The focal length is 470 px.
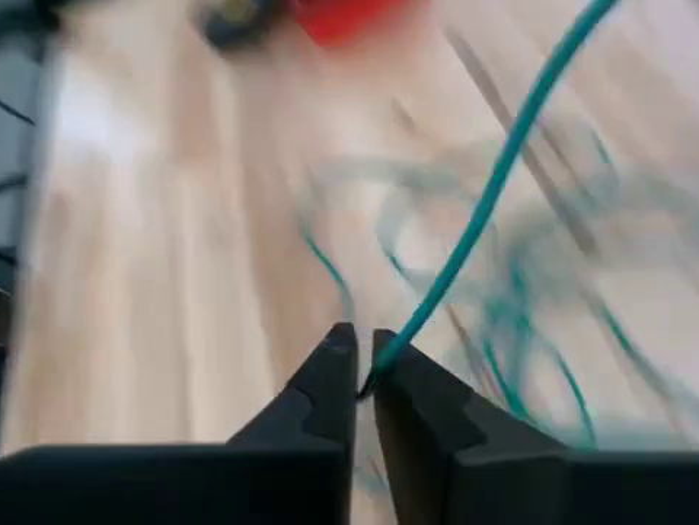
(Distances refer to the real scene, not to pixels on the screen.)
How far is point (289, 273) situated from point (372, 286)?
5.3 cm

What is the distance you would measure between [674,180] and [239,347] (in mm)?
242

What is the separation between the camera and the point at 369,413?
22.8 cm

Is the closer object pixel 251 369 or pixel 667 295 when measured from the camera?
pixel 667 295

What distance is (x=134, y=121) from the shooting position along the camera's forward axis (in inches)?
15.75

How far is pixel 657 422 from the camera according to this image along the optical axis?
0.643 feet

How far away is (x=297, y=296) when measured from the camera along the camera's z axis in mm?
272

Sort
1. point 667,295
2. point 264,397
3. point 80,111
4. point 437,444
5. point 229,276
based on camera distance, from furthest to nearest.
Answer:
point 80,111 > point 229,276 > point 264,397 > point 667,295 > point 437,444

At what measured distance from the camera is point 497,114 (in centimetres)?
29.2

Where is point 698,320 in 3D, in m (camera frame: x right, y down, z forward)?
(0.149, 0.025, 0.209)

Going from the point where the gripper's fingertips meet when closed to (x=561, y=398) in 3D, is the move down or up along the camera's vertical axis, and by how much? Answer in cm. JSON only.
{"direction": "down", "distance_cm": 4.0}

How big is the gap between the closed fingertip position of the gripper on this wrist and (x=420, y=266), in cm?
15.4

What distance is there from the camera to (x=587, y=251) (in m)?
0.24

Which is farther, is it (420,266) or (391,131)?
(391,131)

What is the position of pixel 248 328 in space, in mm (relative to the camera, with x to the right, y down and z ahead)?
(-60, 39, 272)

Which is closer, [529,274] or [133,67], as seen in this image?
[529,274]

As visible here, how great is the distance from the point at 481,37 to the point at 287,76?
0.14 m

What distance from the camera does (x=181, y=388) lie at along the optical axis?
26.5 centimetres

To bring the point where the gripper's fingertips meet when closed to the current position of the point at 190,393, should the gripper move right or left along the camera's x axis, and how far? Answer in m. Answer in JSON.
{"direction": "left", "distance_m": 0.095}

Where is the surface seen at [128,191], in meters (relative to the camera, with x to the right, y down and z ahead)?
(-0.174, -0.055, 0.360)

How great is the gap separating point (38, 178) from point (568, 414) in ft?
1.46

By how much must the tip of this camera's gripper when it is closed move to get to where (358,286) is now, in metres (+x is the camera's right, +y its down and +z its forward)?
(0.001, -0.006, 0.154)

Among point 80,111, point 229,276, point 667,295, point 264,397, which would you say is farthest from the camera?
point 80,111

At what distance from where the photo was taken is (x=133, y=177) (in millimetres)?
366

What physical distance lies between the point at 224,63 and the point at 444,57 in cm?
19.0

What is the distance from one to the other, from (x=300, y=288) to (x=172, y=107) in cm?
22.6

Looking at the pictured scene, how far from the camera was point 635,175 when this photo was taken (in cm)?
24.8
